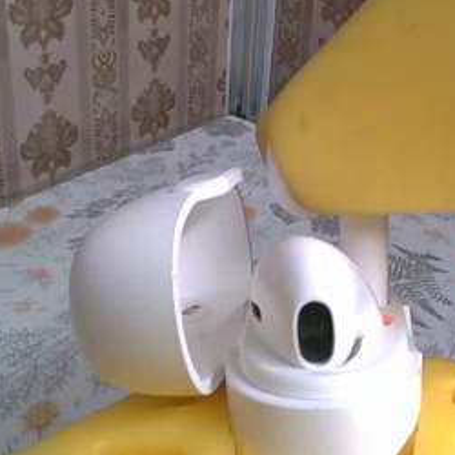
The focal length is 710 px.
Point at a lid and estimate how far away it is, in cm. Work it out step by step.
Position in the image: (161, 275)
Opposite edges: (150, 194), (175, 395)
Apparent span = √((175 − 150)² + (395 − 194)²) = 203 px
Actual span ≈ 2.0 cm
Distance from the camera = focal length × actual span ÷ apparent span = 710 × 2.0 ÷ 203 = 7.0 cm
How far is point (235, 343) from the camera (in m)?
0.077
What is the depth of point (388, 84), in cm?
7.8
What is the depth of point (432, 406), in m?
0.075
